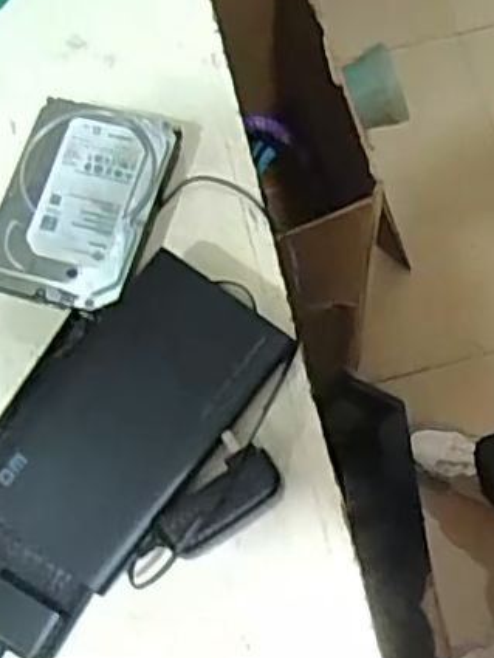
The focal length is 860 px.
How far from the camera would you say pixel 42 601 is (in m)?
0.500

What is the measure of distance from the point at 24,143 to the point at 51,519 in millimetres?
266

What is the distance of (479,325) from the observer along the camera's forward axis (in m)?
1.380

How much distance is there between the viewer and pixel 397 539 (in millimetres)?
991

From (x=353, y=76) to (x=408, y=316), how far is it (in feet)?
1.398

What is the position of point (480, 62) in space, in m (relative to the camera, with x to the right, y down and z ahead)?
(0.426, -0.481, 1.558)

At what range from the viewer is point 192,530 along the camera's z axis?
1.602 ft

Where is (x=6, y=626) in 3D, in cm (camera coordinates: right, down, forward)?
(-13.4, 16.8, 49.1)

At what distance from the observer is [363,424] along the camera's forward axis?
1037 mm

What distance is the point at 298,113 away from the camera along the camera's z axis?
3.780ft

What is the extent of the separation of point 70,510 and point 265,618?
0.134 metres

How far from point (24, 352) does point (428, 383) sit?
88.5 cm

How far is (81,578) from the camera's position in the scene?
0.510 meters

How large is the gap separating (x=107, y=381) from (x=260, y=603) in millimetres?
167

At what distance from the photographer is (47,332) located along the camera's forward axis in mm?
569

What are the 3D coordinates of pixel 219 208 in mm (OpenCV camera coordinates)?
(-18, -83, 603)

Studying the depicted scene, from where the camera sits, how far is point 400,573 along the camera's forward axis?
0.972 metres
